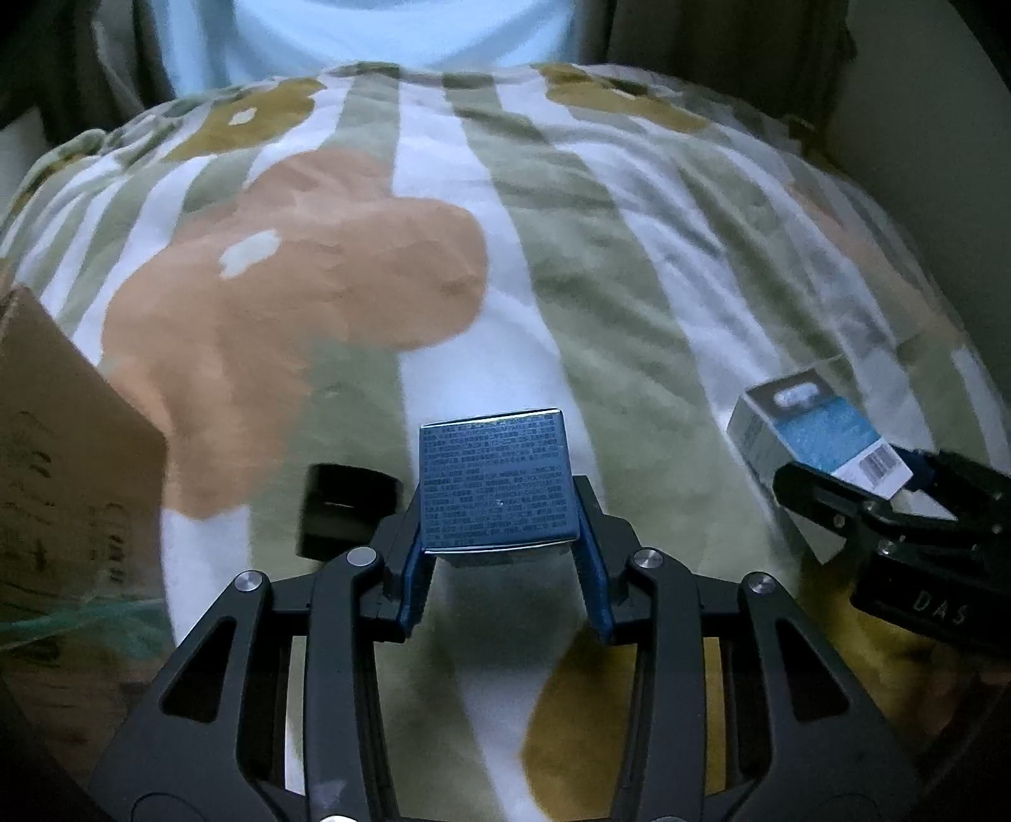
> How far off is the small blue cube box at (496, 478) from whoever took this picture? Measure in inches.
That's 3.6 inches.
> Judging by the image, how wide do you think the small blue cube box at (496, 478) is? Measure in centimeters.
Around 3.7 centimeters across.
